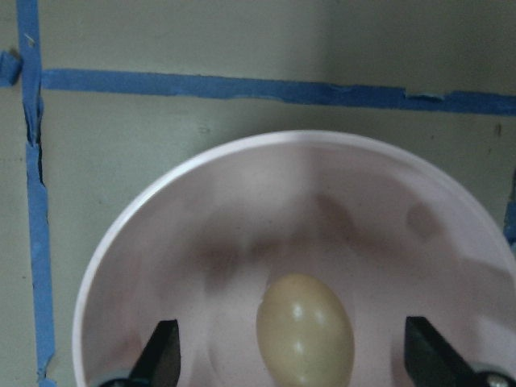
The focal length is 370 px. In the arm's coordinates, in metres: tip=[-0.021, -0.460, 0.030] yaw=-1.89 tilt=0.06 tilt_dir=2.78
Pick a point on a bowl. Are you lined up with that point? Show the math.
Bowl: pixel (201, 210)
Spot straight below the gripper: (289, 328)
Error right in the picture ≈ -0.037 m
Error up in the picture ≈ 0.050 m
Picture right, in the arm's axes = (cos(yaw), sin(yaw)) = (cos(-1.89), sin(-1.89)) = (-0.314, -0.949)
Picture up, in the arm's axes = (-sin(yaw), cos(yaw)) = (0.949, -0.314)
Move = error right × picture right + error up × picture up = -0.037 × (-0.314, -0.949) + 0.050 × (0.949, -0.314) = (0.059, 0.019) m
New position = tip + move = (-0.021, -0.460) + (0.059, 0.019) = (0.038, -0.441) m
Distance to move = √(0.059² + 0.019²) = 0.062 m
Lined up (within 0.02 m)? 0.062 ≥ 0.02, so no
